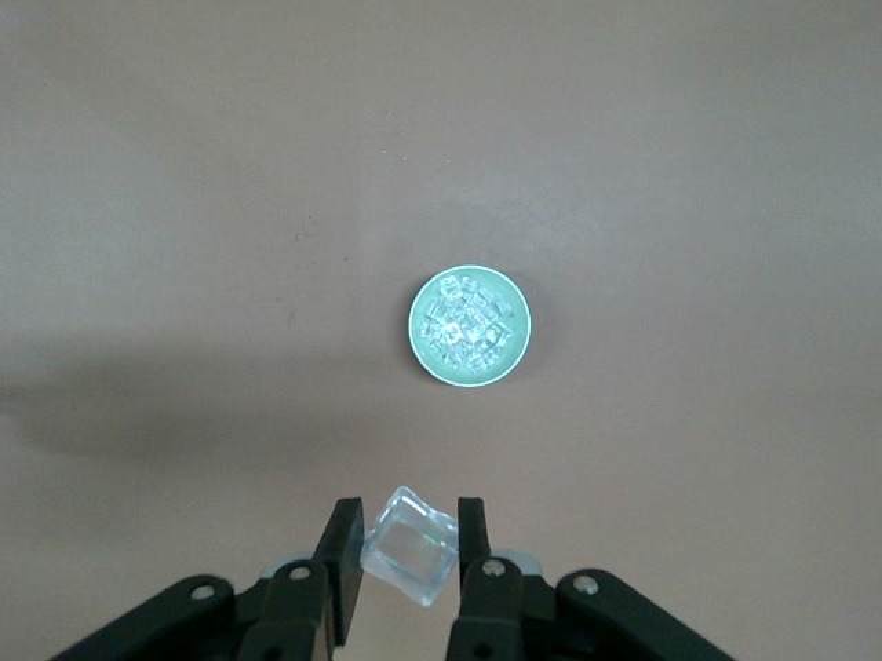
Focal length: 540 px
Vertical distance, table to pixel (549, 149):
0 mm
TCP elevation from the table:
479 mm
